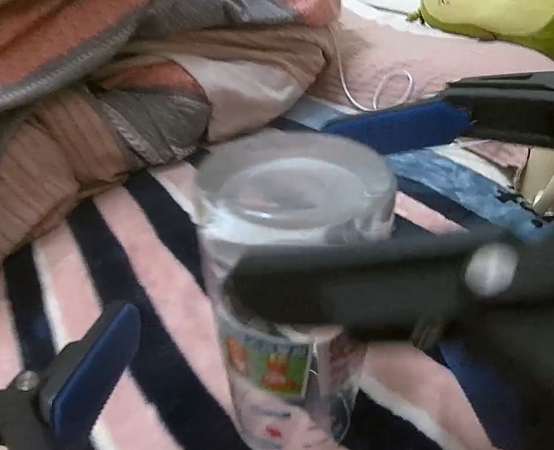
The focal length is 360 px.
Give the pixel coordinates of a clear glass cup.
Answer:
[288,207]

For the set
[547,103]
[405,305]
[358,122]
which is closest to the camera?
[405,305]

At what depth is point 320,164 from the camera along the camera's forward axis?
10.9 cm

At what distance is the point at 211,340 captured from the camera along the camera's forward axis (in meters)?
0.210

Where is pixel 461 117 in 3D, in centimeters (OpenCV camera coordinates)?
(6.6, -3.8, 11.4)

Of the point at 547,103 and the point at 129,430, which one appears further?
the point at 129,430

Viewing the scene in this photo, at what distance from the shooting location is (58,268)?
0.810 ft

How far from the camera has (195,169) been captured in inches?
14.45

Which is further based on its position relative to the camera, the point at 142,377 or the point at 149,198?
the point at 149,198

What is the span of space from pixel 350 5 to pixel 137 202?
74.6cm

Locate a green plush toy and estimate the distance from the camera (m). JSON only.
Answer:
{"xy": [497, 0], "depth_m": 0.469}

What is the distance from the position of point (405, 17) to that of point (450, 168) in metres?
0.600

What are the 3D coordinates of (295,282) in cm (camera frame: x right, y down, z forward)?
(0.4, 1.1, 7.1)

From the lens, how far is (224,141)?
429 millimetres

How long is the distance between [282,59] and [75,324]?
37.7cm

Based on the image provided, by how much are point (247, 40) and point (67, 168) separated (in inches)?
9.77

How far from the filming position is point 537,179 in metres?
0.302

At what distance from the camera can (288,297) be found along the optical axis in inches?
2.89

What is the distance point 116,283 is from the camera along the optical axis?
0.791 feet
